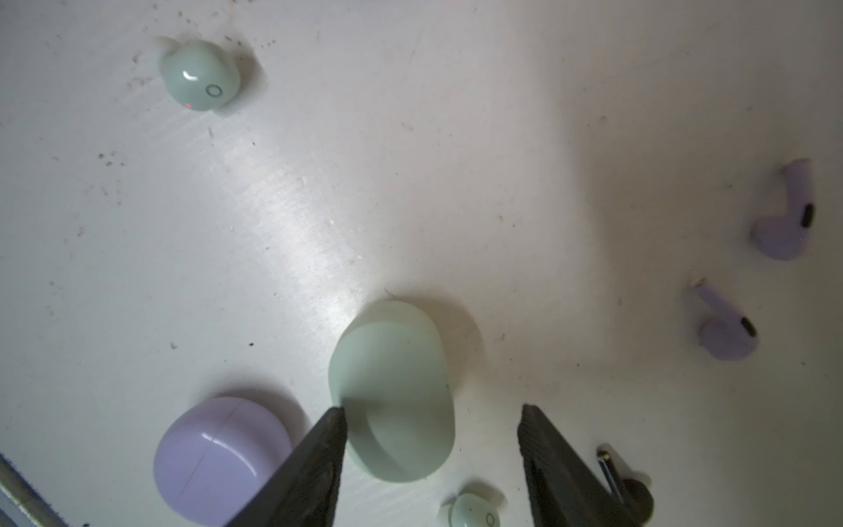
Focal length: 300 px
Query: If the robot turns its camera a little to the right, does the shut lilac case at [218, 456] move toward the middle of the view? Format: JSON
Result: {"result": "no"}
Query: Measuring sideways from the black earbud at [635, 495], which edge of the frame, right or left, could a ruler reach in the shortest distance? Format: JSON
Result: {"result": "right"}
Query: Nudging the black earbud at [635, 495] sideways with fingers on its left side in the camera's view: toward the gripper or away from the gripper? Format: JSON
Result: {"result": "away from the gripper"}
